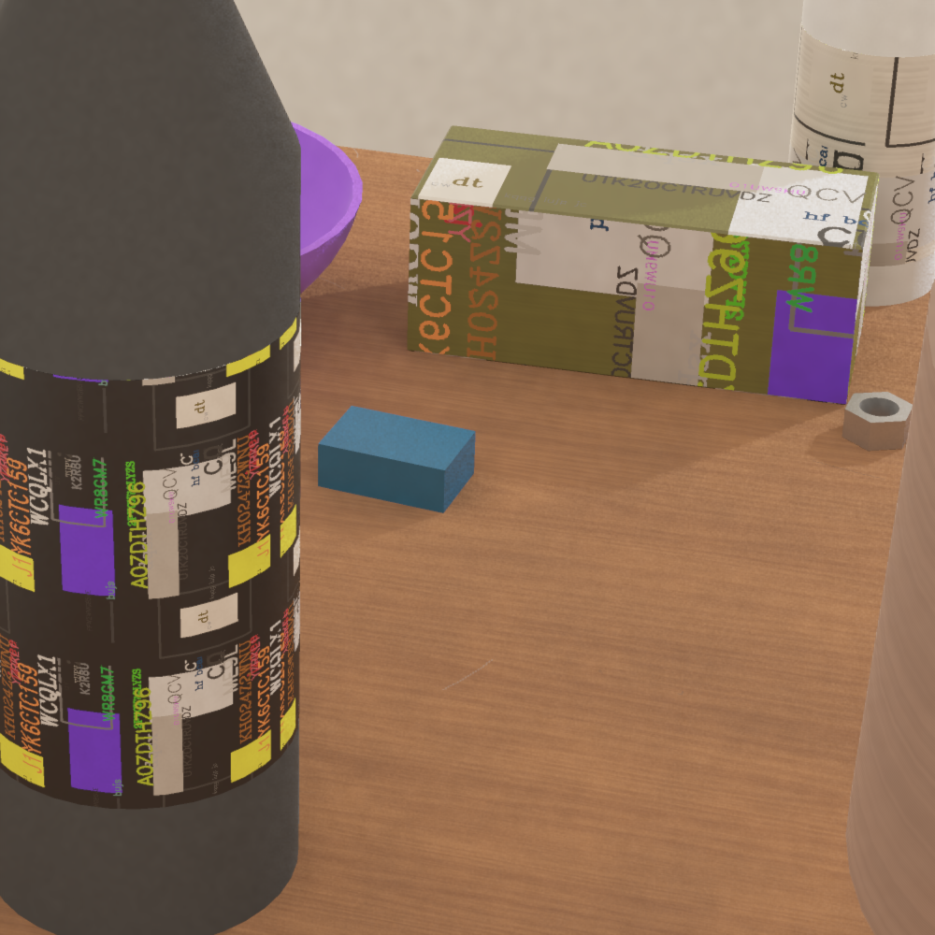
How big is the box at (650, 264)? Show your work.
Real size: about 14.6 cm
Endpoints: (410, 238), (866, 289)
Size in the image = sqrt((866 - 410)^2 + (289 - 238)^2) = 459 px
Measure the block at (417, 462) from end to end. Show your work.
Real size: about 4.8 cm
Endpoints: (319, 443), (472, 474)
Size in the image = sqrt((472 - 319)^2 + (474 - 443)^2) = 156 px
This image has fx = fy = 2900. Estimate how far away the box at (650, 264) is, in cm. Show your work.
Distance from the camera = focal length * real size / size in the image = 2900 * 14.6 / 459 = 92.2 cm
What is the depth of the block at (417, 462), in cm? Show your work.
Distance from the camera = focal length * real size / size in the image = 2900 * 4.8 / 156 = 89.2 cm
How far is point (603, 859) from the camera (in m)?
0.71
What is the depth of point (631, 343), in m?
0.93
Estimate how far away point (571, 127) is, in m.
1.38
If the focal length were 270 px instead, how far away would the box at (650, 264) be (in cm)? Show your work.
Distance from the camera = focal length * real size / size in the image = 270 * 14.6 / 459 = 8.6 cm
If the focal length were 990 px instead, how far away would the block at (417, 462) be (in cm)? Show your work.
Distance from the camera = focal length * real size / size in the image = 990 * 4.8 / 156 = 30.5 cm
